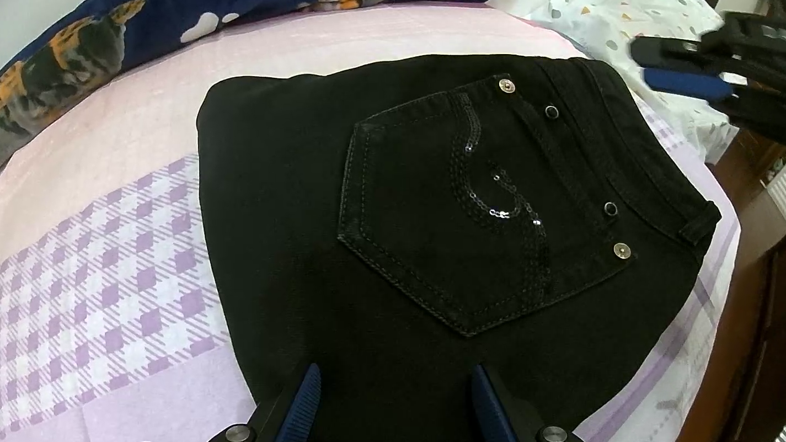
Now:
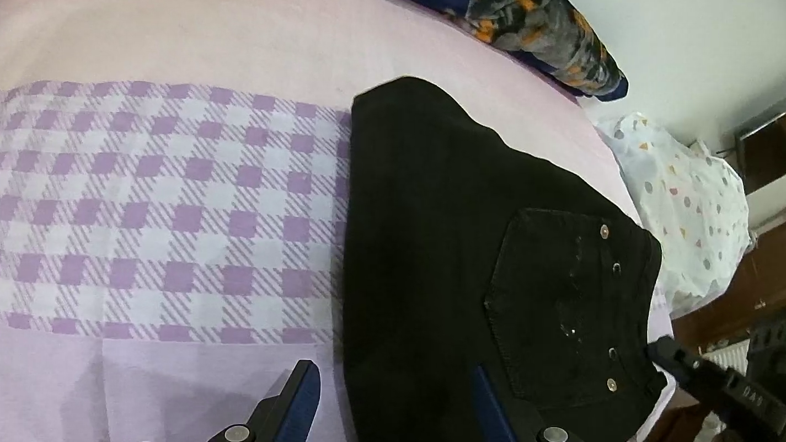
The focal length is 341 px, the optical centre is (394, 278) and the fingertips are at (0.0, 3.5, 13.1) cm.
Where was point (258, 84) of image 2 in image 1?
[135, 170]
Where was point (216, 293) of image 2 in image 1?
[138, 339]
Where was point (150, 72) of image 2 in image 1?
[65, 211]
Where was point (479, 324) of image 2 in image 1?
[345, 262]
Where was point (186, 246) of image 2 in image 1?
[113, 316]
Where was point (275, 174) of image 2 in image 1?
[162, 228]
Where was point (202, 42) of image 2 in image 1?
[94, 166]
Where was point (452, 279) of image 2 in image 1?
[290, 234]
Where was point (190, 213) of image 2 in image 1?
[111, 291]
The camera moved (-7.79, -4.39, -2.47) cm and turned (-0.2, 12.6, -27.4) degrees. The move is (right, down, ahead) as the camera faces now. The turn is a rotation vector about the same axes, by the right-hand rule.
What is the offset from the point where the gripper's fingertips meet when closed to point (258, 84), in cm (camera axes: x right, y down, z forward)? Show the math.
In image 1: (135, 170)
Lens distortion: too large to triangulate
Depth by eye ≈ 16.6 cm
Right of the camera ≈ -8.0 cm
Down from the camera ≈ -11.5 cm
Offset = (right, down, depth) - fingertips = (-8.0, -11.5, 16.6) - (0.0, 3.5, 13.1) = (-8.0, -15.0, 3.5) cm
Is that point where the fingertips would close? no
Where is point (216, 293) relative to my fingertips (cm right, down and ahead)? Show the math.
In image 1: (138, 339)
Lens distortion: too large to triangulate
Depth by eye ≈ 12.5 cm
Right of the camera ≈ -7.2 cm
Down from the camera ≈ 0.6 cm
Offset = (right, down, depth) - fingertips = (-7.2, 0.6, 12.5) - (0.0, 3.5, 13.1) = (-7.2, -2.9, -0.6) cm
Is that point where the fingertips would close? no
